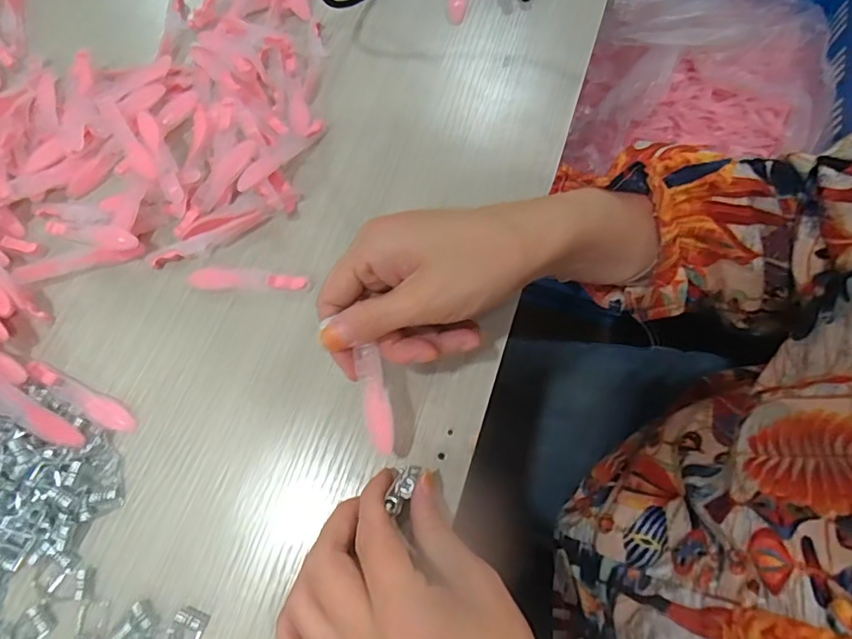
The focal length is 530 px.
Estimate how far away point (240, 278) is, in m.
0.327
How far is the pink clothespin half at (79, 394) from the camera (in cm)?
30.7
